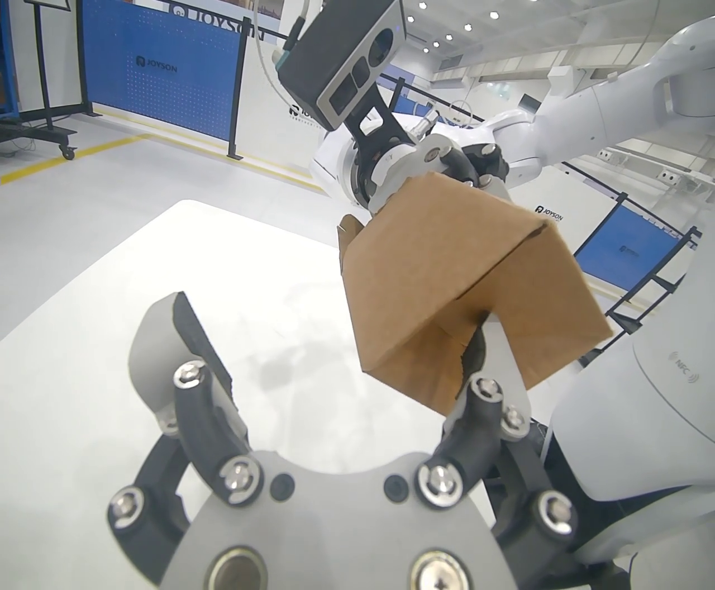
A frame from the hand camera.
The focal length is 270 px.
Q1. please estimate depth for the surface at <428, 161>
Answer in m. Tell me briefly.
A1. Approximately 0.170 m.

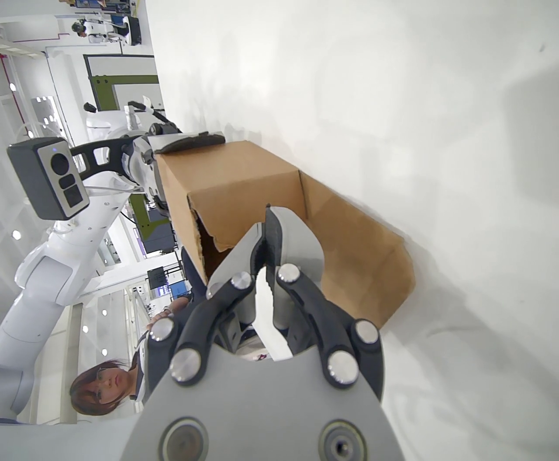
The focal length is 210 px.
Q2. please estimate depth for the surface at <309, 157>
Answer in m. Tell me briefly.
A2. Approximately 0.139 m.

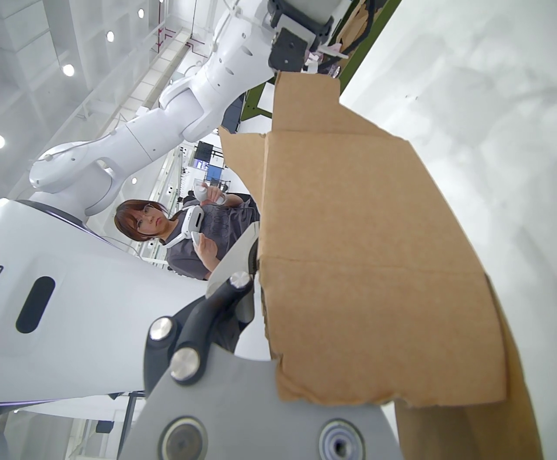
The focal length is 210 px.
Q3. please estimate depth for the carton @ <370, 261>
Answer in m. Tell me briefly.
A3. Approximately 0.064 m.

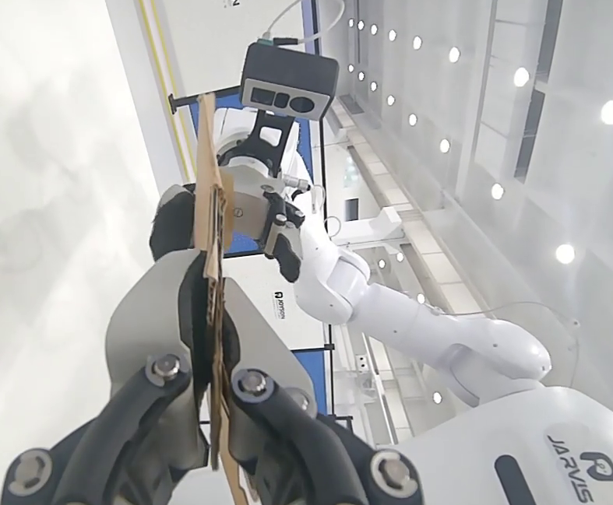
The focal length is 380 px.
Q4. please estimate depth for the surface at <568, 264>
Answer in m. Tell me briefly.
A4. Approximately 4.621 m.

